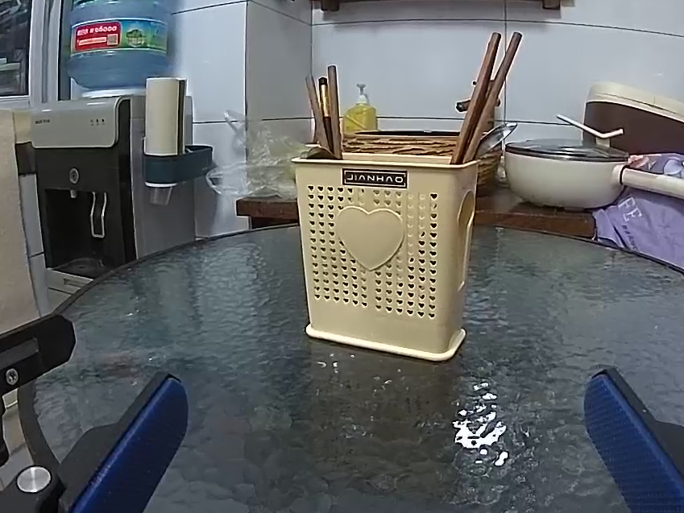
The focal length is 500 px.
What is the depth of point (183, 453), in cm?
26.2
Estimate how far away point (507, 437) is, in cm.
28.8
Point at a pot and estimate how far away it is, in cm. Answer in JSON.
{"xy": [557, 173], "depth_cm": 95.7}
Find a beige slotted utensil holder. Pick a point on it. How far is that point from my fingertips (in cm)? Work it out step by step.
Where the fingertips would meet: at (388, 367), depth ≈ 12.9 cm
Beige slotted utensil holder: at (383, 221), depth ≈ 37.7 cm
Forward = object depth − fingertip depth = 37.7 − 12.9 = 24.8 cm
Right of the fingertips ≈ -0.2 cm
Down from the fingertips ≈ -4.4 cm
Distance = √(forward² + right² + down²) = √(24.8² + (-0.2)² + (-4.4)²) = 25.2 cm
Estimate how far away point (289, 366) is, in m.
0.38
